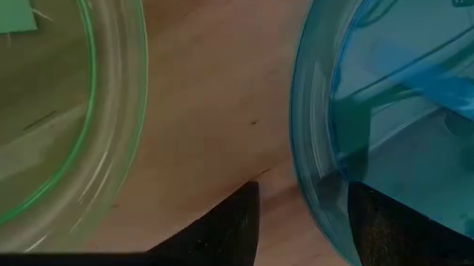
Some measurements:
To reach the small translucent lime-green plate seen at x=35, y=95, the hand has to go left.
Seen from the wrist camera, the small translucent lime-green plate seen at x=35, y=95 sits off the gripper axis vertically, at 3.9 cm up.
